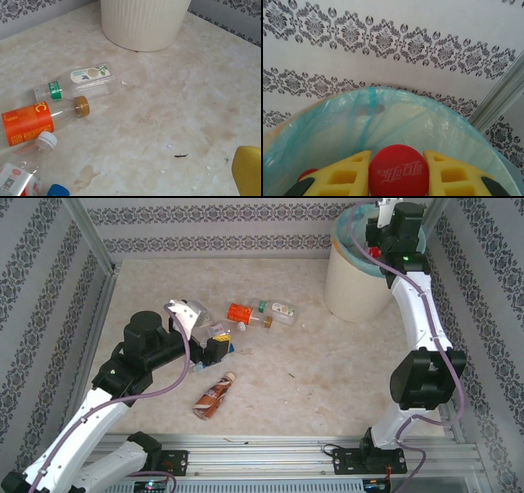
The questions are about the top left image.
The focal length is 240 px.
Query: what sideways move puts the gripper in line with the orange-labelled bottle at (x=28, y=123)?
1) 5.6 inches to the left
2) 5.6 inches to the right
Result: 1
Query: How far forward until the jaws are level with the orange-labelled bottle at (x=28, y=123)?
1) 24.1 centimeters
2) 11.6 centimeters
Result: 1
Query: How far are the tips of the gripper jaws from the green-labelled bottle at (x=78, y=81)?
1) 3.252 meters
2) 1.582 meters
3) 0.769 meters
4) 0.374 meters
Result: 4
